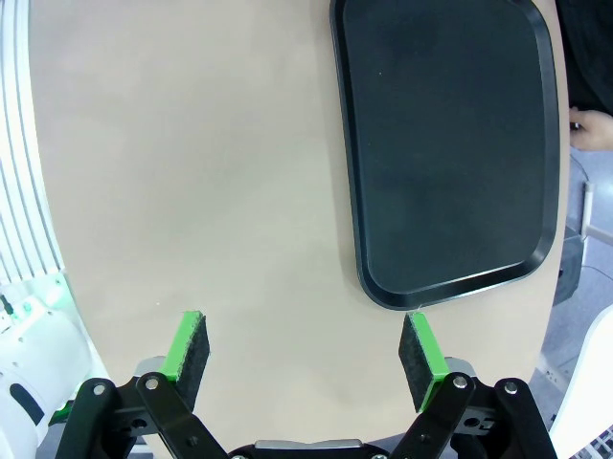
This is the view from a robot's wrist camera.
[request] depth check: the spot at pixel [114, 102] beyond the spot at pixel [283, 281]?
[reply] No
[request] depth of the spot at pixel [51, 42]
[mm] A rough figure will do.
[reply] ~227 millimetres
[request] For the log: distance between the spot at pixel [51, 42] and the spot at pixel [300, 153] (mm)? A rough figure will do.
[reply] ~276 millimetres
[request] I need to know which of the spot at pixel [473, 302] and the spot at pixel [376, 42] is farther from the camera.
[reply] The spot at pixel [473, 302]
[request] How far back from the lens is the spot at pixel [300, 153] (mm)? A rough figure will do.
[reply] ~300 millimetres
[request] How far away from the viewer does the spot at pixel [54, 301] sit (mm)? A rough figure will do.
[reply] ~424 millimetres
